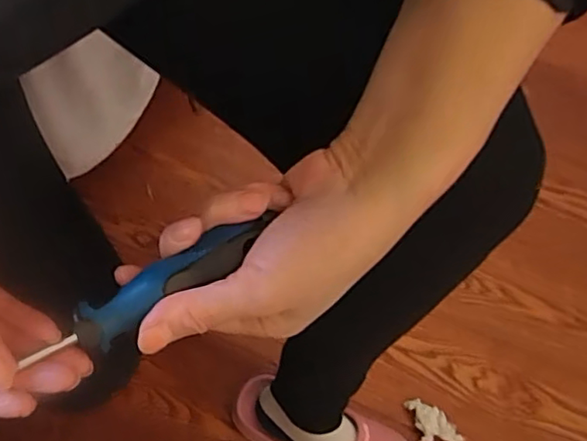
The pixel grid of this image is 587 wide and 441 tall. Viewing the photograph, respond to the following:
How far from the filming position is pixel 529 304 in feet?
2.704

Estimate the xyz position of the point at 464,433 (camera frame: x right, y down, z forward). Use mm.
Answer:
(200, 257, 724)

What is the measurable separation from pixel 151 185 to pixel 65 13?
21.43 inches

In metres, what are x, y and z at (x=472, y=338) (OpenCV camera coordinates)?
(0.216, 0.153, 0.782)

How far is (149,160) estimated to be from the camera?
0.869 m

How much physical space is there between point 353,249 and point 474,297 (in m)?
0.595

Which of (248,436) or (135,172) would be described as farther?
(135,172)

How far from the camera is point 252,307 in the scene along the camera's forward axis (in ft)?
0.828

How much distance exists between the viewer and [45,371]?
0.260 m

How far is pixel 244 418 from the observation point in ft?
2.246

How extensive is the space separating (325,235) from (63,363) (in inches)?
5.24

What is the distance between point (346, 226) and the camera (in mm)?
255

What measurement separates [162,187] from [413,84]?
2.143 ft

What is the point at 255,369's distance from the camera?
72.2cm

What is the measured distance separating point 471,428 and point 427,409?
59 mm

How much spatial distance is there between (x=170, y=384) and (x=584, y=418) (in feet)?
1.624

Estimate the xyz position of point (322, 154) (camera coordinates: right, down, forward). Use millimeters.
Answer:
(10, -26, 277)

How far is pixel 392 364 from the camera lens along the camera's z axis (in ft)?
2.483

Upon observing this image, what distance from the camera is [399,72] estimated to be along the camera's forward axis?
0.882ft
